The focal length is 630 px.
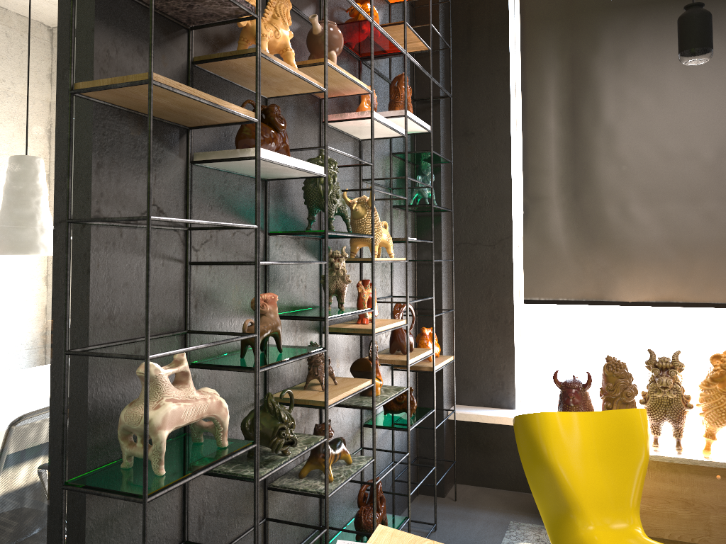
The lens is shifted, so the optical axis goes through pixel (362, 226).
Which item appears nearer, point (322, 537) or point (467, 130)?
point (322, 537)

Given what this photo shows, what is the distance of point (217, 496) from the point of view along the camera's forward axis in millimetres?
2189

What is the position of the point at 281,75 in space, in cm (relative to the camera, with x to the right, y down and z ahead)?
(-29, -54, 225)

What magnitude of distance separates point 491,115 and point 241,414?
300 centimetres

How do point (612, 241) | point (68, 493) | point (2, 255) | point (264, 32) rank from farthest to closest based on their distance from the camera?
point (612, 241) > point (264, 32) > point (68, 493) > point (2, 255)

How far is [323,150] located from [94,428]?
4.61 ft

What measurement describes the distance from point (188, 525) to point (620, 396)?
2510 mm

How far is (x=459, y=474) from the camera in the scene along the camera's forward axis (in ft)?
14.8

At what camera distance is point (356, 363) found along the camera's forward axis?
3.05 m

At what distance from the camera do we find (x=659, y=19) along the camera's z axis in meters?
4.14

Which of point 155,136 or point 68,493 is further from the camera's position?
point 155,136

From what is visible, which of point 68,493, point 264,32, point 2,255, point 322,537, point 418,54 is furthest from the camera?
point 418,54

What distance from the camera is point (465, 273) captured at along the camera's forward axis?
4.56 metres

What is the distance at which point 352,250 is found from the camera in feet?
10.2

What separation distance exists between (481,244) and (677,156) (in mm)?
1396

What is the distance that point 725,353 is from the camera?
3362mm

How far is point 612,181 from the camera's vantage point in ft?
13.7

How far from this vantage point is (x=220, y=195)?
225 cm

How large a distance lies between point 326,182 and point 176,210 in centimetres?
63

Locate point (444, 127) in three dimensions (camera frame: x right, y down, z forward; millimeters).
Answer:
(586, -712, 4484)

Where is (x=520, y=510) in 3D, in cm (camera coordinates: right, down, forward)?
(101, 183, 403)

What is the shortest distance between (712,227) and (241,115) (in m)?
3.33

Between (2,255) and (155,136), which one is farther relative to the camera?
(155,136)
